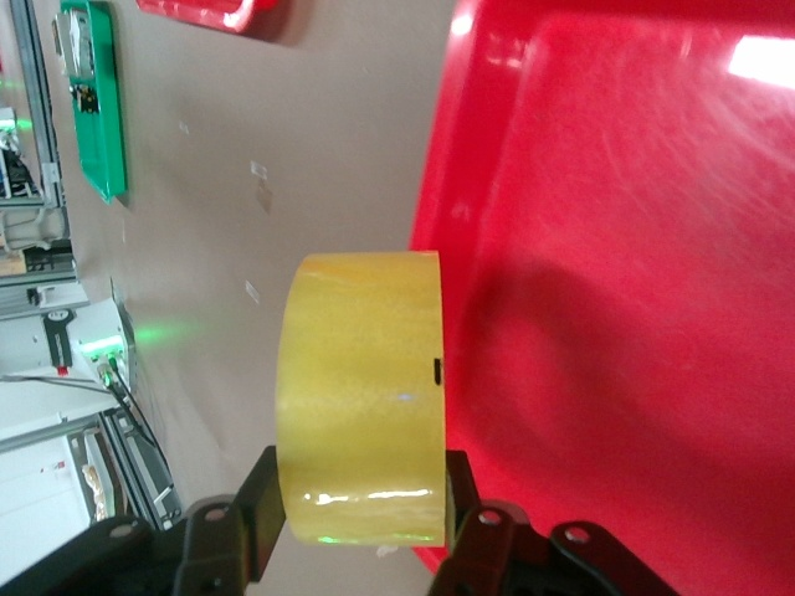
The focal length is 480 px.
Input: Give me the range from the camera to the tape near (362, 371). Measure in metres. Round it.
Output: ~0.14 m
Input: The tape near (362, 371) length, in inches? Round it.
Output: ~4 in
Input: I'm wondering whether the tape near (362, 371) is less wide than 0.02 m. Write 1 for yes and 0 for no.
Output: 0
